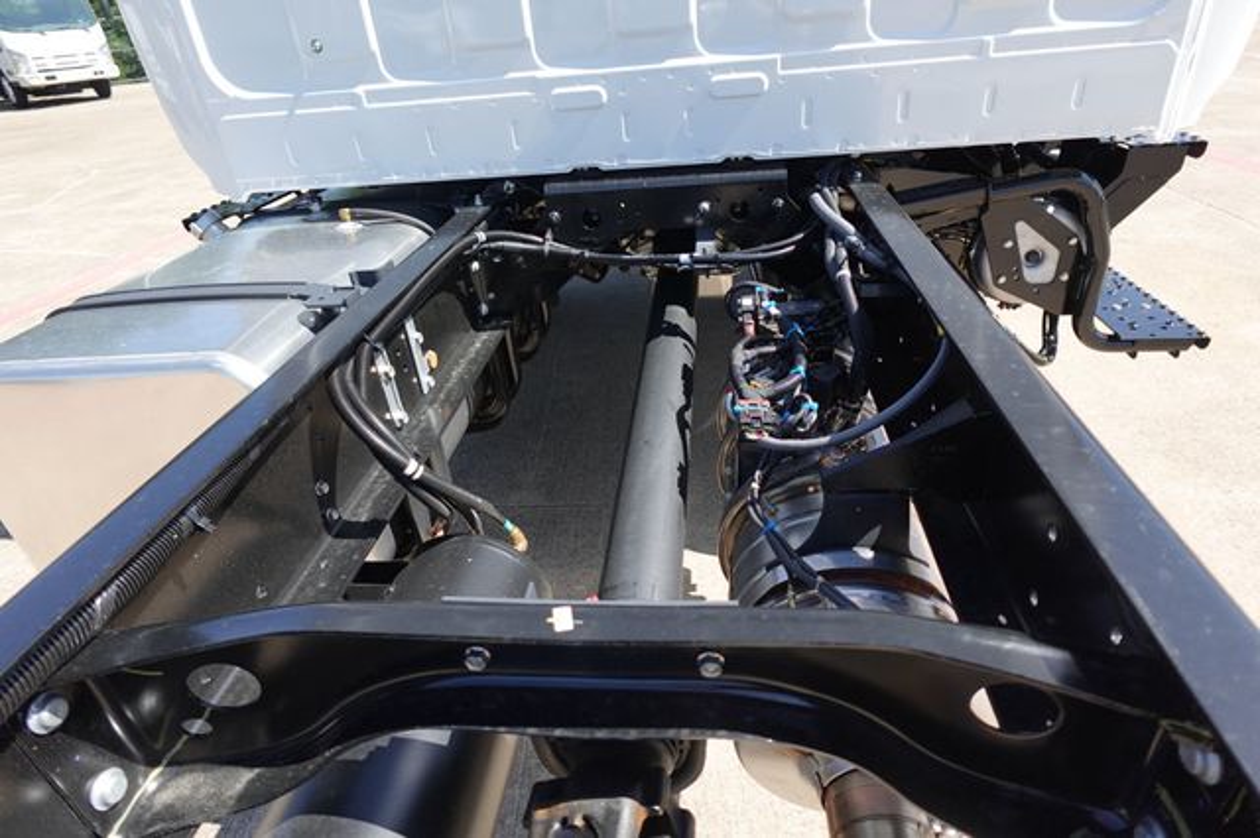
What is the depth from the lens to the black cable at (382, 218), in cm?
153.1
